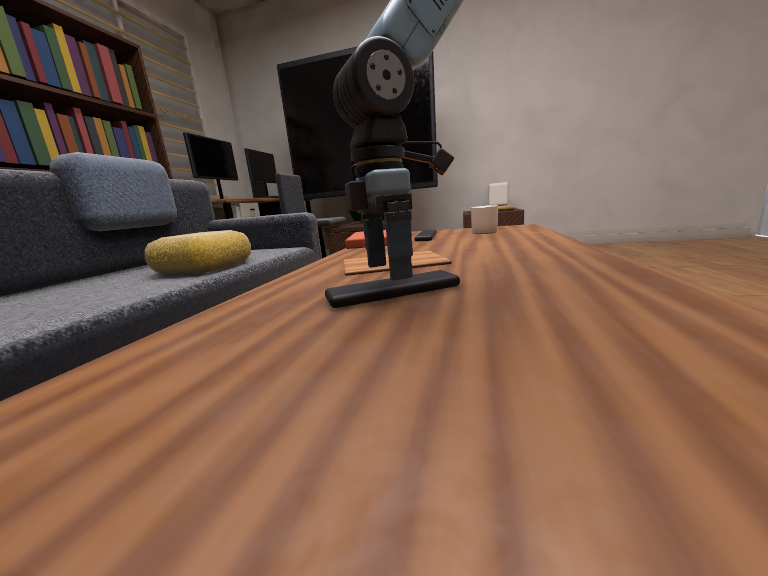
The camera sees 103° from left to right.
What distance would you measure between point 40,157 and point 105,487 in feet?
8.333

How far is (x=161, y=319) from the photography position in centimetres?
102.1

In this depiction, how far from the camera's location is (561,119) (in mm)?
3166

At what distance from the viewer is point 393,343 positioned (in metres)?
0.299

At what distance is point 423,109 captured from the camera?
2679 mm

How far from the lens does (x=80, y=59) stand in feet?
6.381

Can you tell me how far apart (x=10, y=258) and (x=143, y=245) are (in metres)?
0.540

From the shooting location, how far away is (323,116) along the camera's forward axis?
2.894 m

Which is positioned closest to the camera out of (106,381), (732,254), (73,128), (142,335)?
(106,381)

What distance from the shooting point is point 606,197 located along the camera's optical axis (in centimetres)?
326.1

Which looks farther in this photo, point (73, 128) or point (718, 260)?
point (718, 260)

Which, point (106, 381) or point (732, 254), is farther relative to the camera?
point (732, 254)

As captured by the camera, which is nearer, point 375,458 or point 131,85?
point 375,458

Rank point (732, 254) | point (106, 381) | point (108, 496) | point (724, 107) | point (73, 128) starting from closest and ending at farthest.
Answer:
point (108, 496) < point (106, 381) < point (73, 128) < point (732, 254) < point (724, 107)

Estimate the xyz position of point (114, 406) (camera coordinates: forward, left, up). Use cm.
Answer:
(23.4, 20.5, -9.0)

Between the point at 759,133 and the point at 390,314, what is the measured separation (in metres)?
4.484

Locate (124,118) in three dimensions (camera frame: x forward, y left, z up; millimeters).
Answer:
(2279, 1920, 1254)

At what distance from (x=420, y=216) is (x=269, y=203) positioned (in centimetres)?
174.2

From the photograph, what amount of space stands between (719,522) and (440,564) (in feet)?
0.366

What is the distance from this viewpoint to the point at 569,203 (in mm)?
3357

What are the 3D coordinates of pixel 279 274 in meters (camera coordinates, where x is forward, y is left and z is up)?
(1.679, 0.569, 0.074)

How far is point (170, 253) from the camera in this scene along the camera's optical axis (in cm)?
131.0

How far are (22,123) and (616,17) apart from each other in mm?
4582
